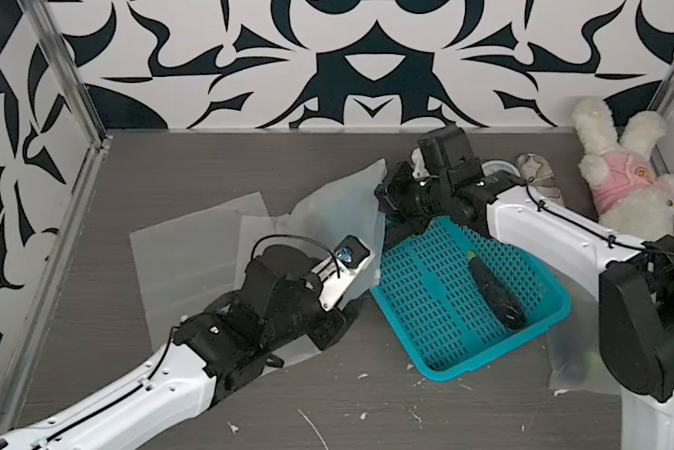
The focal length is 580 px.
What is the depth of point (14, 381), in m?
0.934
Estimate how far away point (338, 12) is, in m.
1.059
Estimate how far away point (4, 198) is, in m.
0.952
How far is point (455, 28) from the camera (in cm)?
108.2
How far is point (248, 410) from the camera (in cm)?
87.0
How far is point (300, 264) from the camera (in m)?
0.629
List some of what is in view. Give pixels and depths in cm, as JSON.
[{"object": "dark eggplant five", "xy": [506, 305], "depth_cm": 93.1}]
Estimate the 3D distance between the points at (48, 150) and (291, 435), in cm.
68.4
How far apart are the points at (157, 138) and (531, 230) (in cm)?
85.3
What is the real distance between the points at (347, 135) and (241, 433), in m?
0.647
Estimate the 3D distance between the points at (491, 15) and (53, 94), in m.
0.841
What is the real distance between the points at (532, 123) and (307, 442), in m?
0.799
